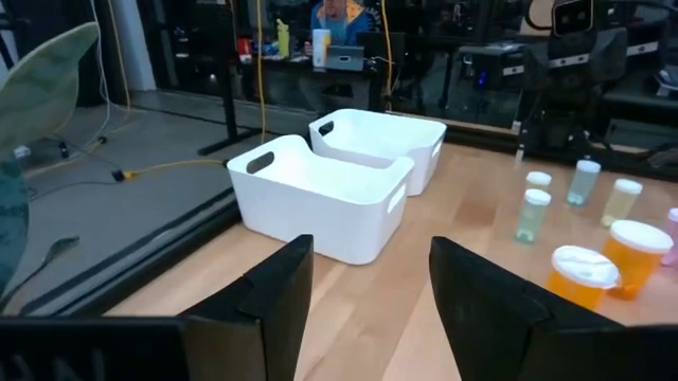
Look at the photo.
- the white cap near (580, 264) L-R distance from jaws: 178 mm right
- EE-frame vertical error the white cap near (580, 264): 89 mm down
- end effector to the white cap near (580, 264) axial: 139 mm
- the yellow bottle near (627, 189) distance along gripper axis: 286 mm
- TCP lateral offset to the yellow bottle near (627, 189): 328 mm right
